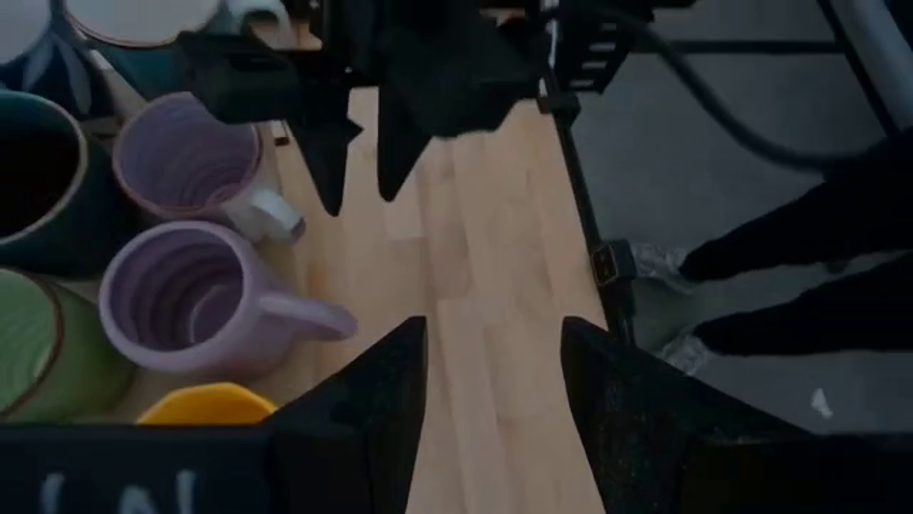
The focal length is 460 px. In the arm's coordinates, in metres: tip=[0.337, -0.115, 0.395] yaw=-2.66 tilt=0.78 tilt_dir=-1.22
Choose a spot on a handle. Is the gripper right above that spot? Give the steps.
Handle: pixel (328, 321)
Going straight down, the gripper lands at: (419, 440)
Gap right in the image ~ -0.068 m
Gap up in the image ~ 0.053 m
Image right, in the arm's axes = (cos(yaw), sin(yaw)) = (cos(-2.66), sin(-2.66)) = (-0.886, -0.463)
Image up, in the arm's axes = (-sin(yaw), cos(yaw)) = (0.463, -0.886)
Move = gap right * image right + gap up * image up = -0.068 * (-0.886, -0.463) + 0.053 * (0.463, -0.886) = (0.085, -0.015) m
Goal = tip + move = (0.337, -0.115) + (0.085, -0.015) = (0.422, -0.130) m
Distance to move = sqrt(0.085**2 + (-0.015)**2) = 0.086 m
Lined up (within 0.02 m)? 0.086 >= 0.02, so no
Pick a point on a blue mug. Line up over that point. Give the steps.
Blue mug: pixel (131, 27)
Going straight down, the gripper lands at: (419, 440)
Gap right in the image ~ -0.204 m
Gap up in the image ~ 0.224 m
Image right, in the arm's axes = (cos(yaw), sin(yaw)) = (cos(-2.66), sin(-2.66)) = (-0.886, -0.463)
Image up, in the arm's axes = (-sin(yaw), cos(yaw)) = (0.463, -0.886)
Move = gap right * image right + gap up * image up = -0.204 * (-0.886, -0.463) + 0.224 * (0.463, -0.886) = (0.284, -0.104) m
Goal = tip + move = (0.337, -0.115) + (0.284, -0.104) = (0.621, -0.219) m
Distance to move = sqrt(0.284**2 + (-0.104)**2) = 0.302 m
Lined up already (within 0.02 m)? 0.302 >= 0.02, so no
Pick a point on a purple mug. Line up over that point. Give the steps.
Purple mug: pixel (204, 316)
Going straight down, the gripper lands at: (419, 440)
Gap right in the image ~ -0.168 m
Gap up in the image ~ 0.073 m
Image right, in the arm's axes = (cos(yaw), sin(yaw)) = (cos(-2.66), sin(-2.66)) = (-0.886, -0.463)
Image up, in the arm's axes = (-sin(yaw), cos(yaw)) = (0.463, -0.886)
Move = gap right * image right + gap up * image up = -0.168 * (-0.886, -0.463) + 0.073 * (0.463, -0.886) = (0.183, 0.013) m
Goal = tip + move = (0.337, -0.115) + (0.183, 0.013) = (0.520, -0.102) m
Distance to move = sqrt(0.183**2 + 0.013**2) = 0.183 m
Lined up already (within 0.02 m)? 0.183 >= 0.02, so no
